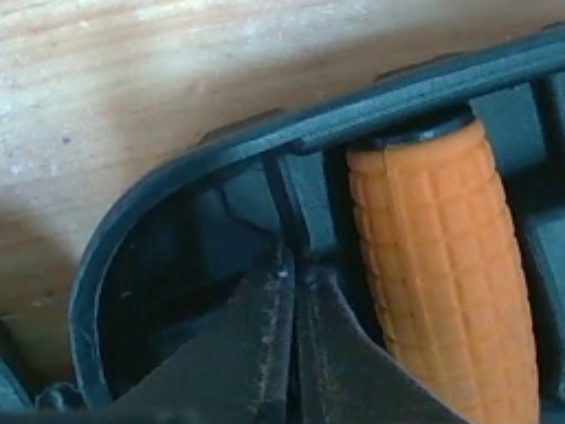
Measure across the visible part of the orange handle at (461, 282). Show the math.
Real size ≈ 2.5 cm
Edge pixels: (376, 301), (522, 269)
Size in the image = √((522 - 376)² + (301 - 269)²) = 149 px
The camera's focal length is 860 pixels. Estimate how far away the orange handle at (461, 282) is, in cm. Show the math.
Depth = focal length · real size / size in the image = 860 · 2.5 / 149 = 14.4 cm
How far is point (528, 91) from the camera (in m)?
0.158
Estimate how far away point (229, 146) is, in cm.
12.8
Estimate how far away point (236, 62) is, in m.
0.158
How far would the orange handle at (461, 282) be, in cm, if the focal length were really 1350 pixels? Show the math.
Depth = focal length · real size / size in the image = 1350 · 2.5 / 149 = 22.7 cm
